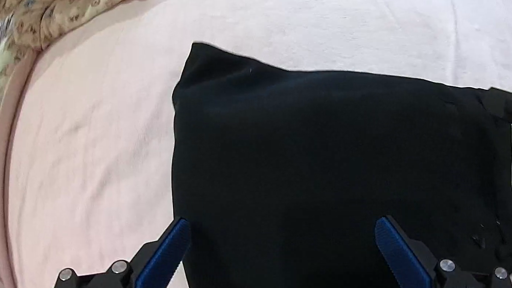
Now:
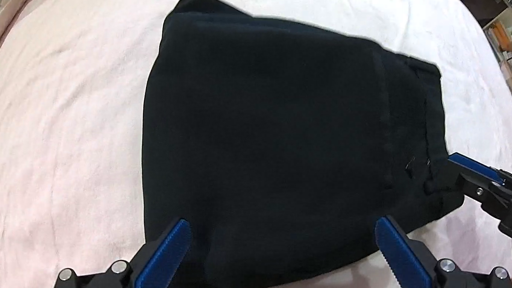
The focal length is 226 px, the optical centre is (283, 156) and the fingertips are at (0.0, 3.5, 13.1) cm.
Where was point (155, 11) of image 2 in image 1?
[167, 69]
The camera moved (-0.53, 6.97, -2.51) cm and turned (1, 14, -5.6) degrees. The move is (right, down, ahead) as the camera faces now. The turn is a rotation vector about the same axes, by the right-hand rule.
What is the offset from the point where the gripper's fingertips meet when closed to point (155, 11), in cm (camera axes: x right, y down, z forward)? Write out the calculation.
Match in image 1: (167, 69)
Lens distortion: too large to triangulate
Estimated depth ≈ 19.0 cm
Right of the camera ≈ -14.9 cm
Down from the camera ≈ -16.9 cm
Offset = (right, down, depth) - fingertips = (-14.9, -16.9, 19.0) - (0.0, 3.5, 13.1) = (-14.9, -20.4, 5.9) cm
Between the fingers? no
